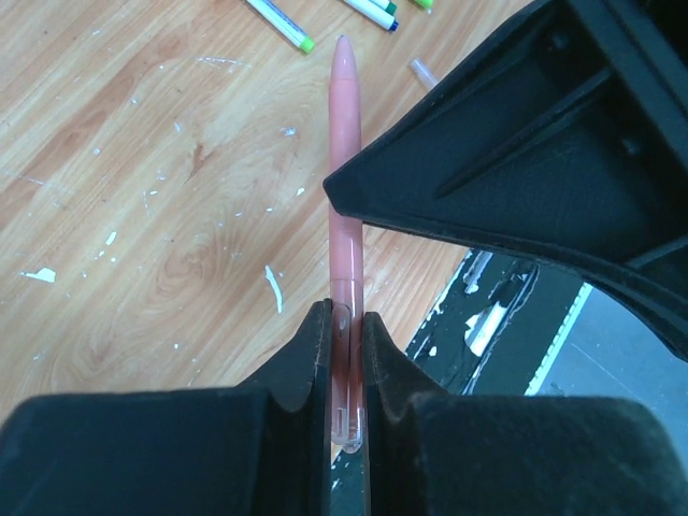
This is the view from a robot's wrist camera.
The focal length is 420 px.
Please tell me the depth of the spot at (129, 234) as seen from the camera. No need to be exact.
~26 centimetres
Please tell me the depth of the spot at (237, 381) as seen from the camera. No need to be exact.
~28 centimetres
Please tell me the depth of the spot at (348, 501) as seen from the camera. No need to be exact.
~31 centimetres
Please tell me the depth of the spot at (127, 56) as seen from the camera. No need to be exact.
~26 centimetres
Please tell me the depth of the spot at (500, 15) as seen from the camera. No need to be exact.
~37 centimetres
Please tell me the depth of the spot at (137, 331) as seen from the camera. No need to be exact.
~26 centimetres
